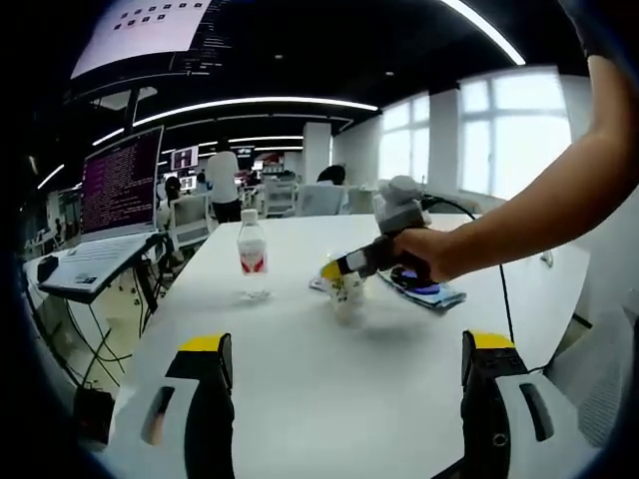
Distance of the point at (494,146) from the lens? In meters, please. -> 1.94 m.
Can you tell how much farther the camera is from the point at (332,133) than from the point at (405,171)? In meters, please. -> 2.71 m.
Camera distance of the point at (251,362)? In meters, please. -> 0.24 m.
need distance the point at (332,133) to the point at (494,146)
In meters, please. -> 5.77 m.
Quick one: depth of the point at (416,143)? In meters, please. -> 3.41 m.
